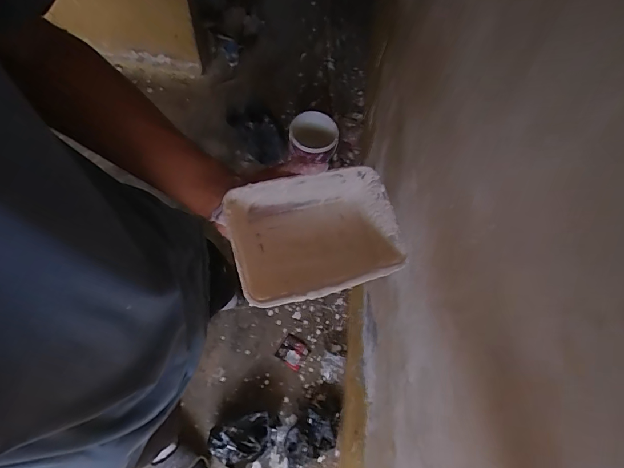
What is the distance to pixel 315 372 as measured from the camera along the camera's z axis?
1.182 m

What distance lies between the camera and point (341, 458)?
107.9 centimetres

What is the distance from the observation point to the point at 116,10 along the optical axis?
1322 millimetres

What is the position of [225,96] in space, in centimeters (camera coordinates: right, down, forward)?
(-31.0, -49.0, 131.7)

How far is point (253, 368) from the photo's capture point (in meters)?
1.181

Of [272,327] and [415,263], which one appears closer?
[415,263]

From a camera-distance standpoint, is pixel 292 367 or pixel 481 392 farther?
pixel 292 367

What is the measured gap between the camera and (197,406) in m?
1.124

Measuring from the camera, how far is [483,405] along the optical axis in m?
0.405

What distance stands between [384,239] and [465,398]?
0.758 feet

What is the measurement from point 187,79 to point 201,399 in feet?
4.063

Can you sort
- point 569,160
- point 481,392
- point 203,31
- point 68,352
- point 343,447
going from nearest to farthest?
point 68,352 < point 569,160 < point 481,392 < point 343,447 < point 203,31

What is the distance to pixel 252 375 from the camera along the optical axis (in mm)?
1174

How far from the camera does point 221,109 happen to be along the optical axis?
51.80 inches

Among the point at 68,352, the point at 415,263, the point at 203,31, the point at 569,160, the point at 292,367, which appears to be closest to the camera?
the point at 68,352

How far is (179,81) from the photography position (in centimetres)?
154.7

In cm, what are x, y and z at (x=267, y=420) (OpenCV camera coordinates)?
(-13.0, 54.5, 107.6)

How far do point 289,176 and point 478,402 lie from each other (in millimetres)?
332

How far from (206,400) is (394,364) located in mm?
684

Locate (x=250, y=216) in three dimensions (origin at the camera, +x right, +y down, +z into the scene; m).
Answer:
(-0.068, -0.020, 0.407)

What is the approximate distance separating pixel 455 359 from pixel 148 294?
38.6 centimetres

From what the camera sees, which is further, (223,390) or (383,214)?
(223,390)

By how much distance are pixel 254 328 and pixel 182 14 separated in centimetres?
115.3
